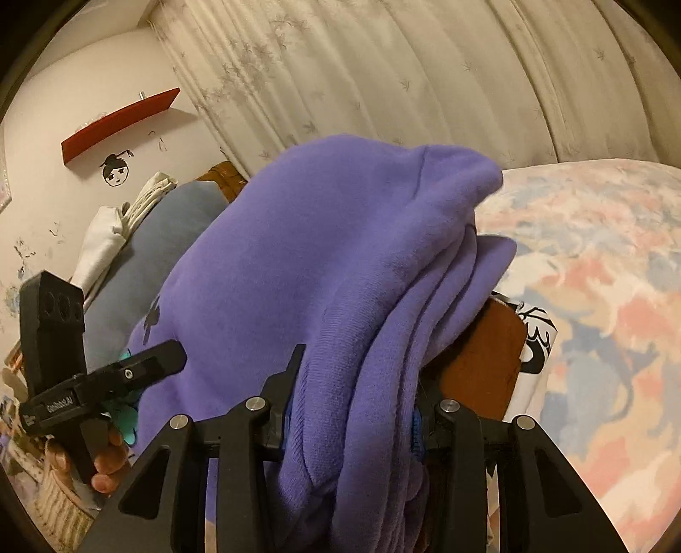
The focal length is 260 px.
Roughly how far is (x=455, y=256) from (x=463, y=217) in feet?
0.06

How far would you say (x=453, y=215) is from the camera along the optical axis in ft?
0.33

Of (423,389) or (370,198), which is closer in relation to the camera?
(423,389)

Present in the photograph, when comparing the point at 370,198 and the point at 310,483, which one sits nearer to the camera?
the point at 310,483

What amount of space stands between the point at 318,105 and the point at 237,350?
1.24 m

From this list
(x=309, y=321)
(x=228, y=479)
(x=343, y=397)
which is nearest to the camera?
(x=228, y=479)

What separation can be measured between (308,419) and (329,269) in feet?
0.23

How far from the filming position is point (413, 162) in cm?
13.2

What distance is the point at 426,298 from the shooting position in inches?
3.83

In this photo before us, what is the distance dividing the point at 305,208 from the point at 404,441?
0.12 metres

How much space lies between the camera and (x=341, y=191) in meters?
0.14

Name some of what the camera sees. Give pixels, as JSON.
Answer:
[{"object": "pastel patterned cover", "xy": [596, 277]}, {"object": "red wall shelf", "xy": [119, 119]}]

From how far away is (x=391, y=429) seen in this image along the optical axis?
0.07m

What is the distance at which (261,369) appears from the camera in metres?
0.12

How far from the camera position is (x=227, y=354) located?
0.12m

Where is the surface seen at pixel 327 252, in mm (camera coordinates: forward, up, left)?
(126, 15, 9)

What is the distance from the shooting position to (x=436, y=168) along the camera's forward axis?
0.413 ft

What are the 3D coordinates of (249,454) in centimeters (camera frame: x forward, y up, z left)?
(5.6, -4.5, 2.5)
